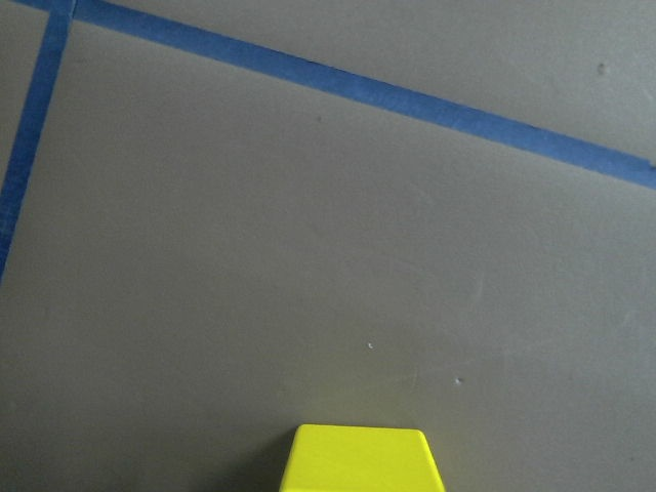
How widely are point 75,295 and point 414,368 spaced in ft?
0.448

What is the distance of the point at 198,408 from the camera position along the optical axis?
188mm

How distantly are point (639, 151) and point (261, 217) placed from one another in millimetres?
146

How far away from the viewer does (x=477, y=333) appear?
0.604ft

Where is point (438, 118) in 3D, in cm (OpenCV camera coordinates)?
(4.2, -5.0, 18.2)

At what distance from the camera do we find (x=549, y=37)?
7.09 inches

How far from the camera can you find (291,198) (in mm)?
185

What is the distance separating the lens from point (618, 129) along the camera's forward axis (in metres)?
0.180

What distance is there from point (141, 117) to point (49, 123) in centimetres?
3.7

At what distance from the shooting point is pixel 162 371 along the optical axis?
189 millimetres

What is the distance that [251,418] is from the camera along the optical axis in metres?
0.188

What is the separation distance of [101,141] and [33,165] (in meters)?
0.029

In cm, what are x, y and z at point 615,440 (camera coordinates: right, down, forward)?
(11.1, 7.4, 18.3)

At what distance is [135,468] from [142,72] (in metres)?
0.157

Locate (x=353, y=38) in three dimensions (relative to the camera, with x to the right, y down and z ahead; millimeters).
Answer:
(9, -81, 182)

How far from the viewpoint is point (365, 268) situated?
185 mm

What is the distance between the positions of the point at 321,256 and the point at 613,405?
12.6 centimetres

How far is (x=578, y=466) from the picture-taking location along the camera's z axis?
184 mm
